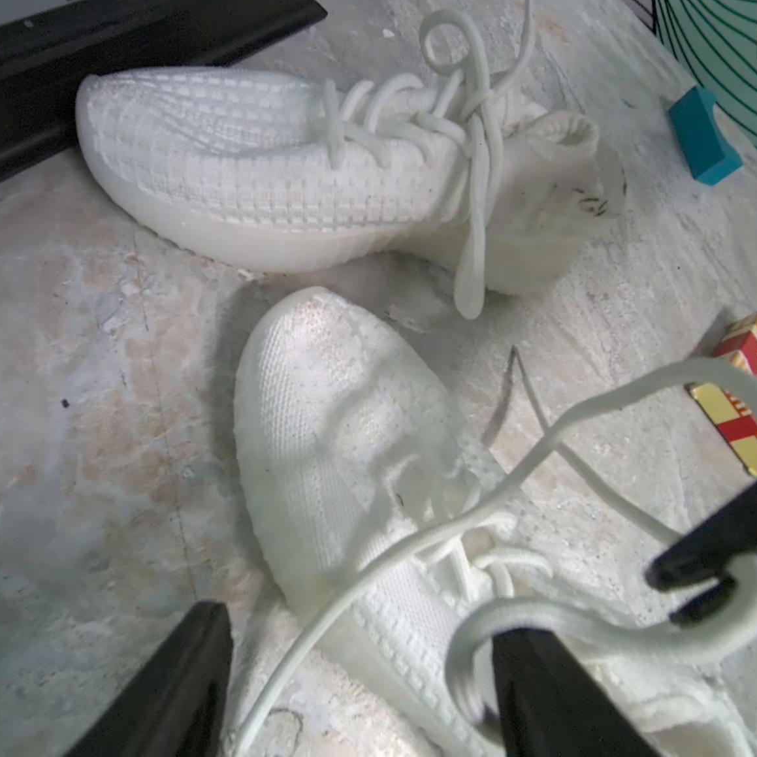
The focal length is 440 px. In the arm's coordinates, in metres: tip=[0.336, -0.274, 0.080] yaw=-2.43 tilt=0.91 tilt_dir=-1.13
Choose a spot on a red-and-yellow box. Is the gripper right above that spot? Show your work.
Red-and-yellow box: pixel (754, 347)
Spot straight below the gripper: (304, 605)
Offset right in the image ≈ 0.296 m
Offset up in the image ≈ 0.136 m
Image right, in the arm's axes = (cos(yaw), sin(yaw)) = (cos(-2.43), sin(-2.43)) = (-0.757, -0.653)
Image up, in the arm's axes = (-sin(yaw), cos(yaw)) = (0.653, -0.757)
Move = offset right · image right + offset up · image up = 0.296 · (-0.757, -0.653) + 0.136 · (0.653, -0.757) = (-0.135, -0.296) m
Goal = tip + move = (0.336, -0.274) + (-0.135, -0.296) = (0.201, -0.570) m
Distance to move = √((-0.135)² + (-0.296)²) = 0.325 m
Lined up (within 0.02 m)? 0.325 ≥ 0.02, so no
